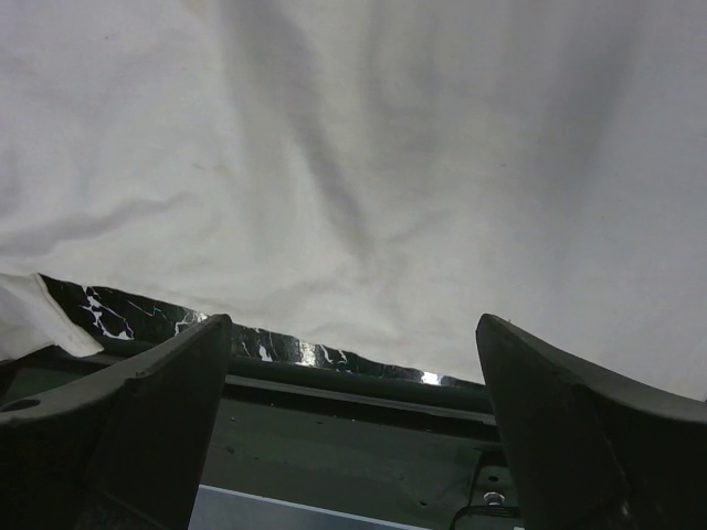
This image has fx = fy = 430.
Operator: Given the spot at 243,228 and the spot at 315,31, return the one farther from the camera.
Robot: spot at 243,228
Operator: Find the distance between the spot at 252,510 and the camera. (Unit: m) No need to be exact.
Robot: 0.39
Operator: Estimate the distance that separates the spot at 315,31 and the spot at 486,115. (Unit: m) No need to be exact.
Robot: 0.07
